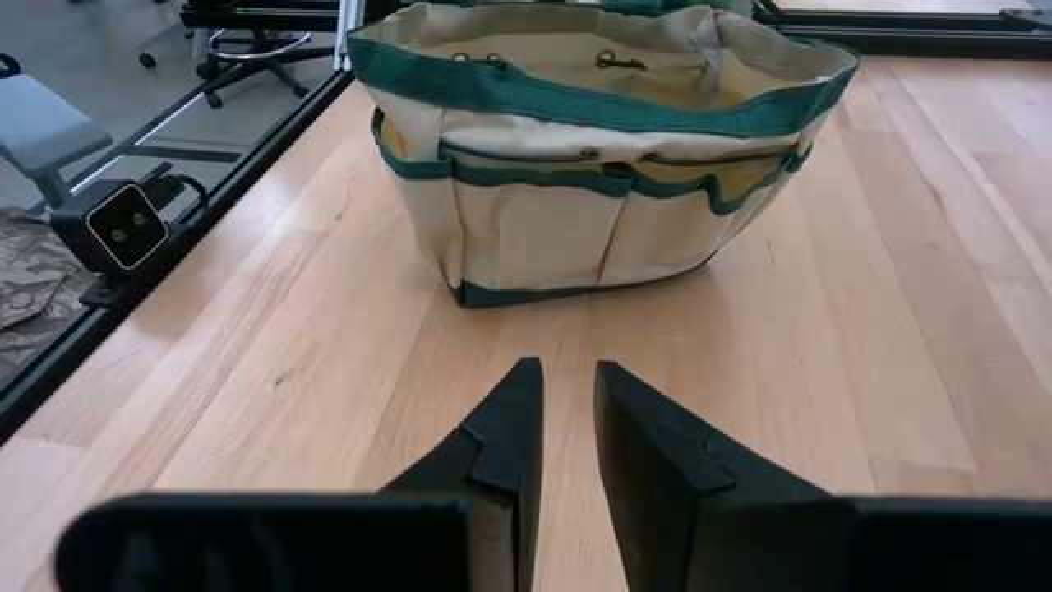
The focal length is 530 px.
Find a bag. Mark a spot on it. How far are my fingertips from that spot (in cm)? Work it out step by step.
Where the fingertips would meet: at (577, 384), depth ≈ 10.9 cm
Bag: at (594, 132), depth ≈ 23.3 cm
Forward = object depth - fingertip depth = 23.3 - 10.9 = 12.4 cm
Right of the fingertips ≈ 2.0 cm
Down from the fingertips ≈ -8.9 cm
Distance = sqrt(forward^2 + right^2 + down^2) = sqrt(12.4^2 + 2.0^2 + (-8.9)^2) = 15.4 cm
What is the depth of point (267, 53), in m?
2.424
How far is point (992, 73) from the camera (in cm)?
51.3
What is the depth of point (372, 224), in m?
0.382
